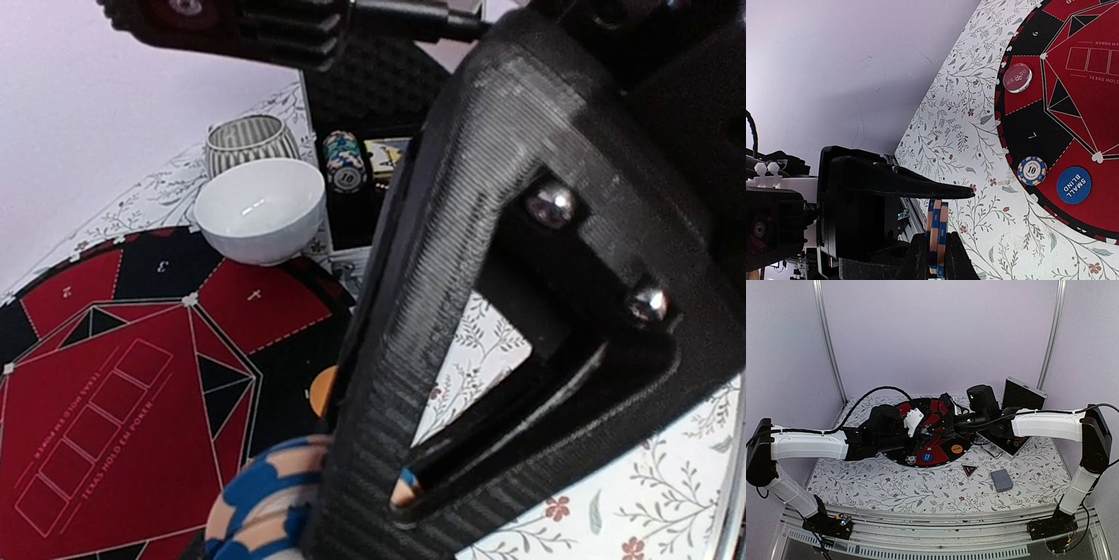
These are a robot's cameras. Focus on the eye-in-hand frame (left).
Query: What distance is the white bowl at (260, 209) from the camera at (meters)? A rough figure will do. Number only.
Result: 0.42
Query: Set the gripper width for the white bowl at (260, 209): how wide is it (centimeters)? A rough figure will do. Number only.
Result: 12
